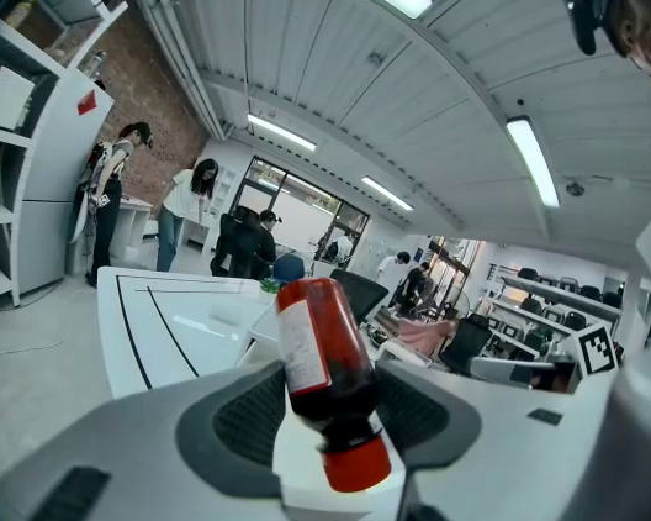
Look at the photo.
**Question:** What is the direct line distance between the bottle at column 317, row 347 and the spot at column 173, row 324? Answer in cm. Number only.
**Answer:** 38

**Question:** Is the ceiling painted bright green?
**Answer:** No, it's whitish grey

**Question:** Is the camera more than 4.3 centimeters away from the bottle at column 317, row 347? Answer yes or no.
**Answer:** Yes

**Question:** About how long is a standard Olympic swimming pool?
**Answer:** An Olympic swimming pool is 50 metres long.

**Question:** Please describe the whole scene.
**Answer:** A gripper holds a tilted reddish-brown bottle with a red cap in front of a white table. Behind it is a busy indoor workspace with several people, office chairs, shelves and a brick wall. Long lights run across the pale ceiling.

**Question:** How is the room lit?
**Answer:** Brightly, by ceiling strip lights

